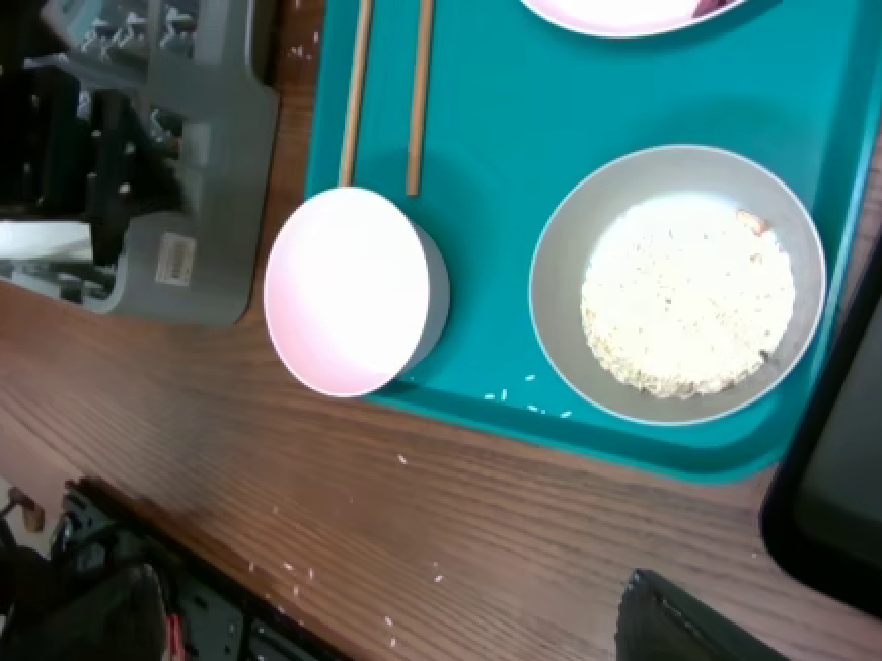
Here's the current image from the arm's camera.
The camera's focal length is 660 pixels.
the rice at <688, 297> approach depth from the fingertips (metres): 0.22
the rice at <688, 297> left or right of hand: right
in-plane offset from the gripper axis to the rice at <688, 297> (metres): right by 0.14; down by 0.03
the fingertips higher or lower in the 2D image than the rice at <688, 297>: lower
